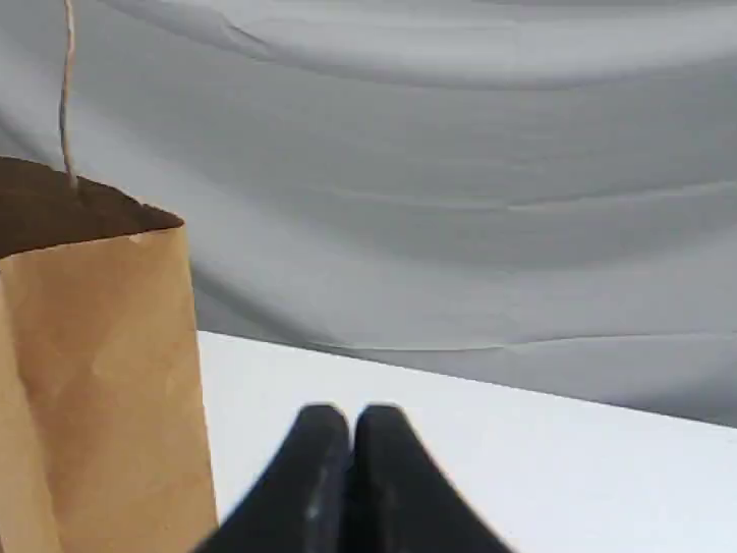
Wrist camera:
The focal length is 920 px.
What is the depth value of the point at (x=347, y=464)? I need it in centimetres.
roughly 9.9 cm
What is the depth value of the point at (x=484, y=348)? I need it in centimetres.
roughly 114.4 cm
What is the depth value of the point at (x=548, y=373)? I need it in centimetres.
roughly 117.2 cm
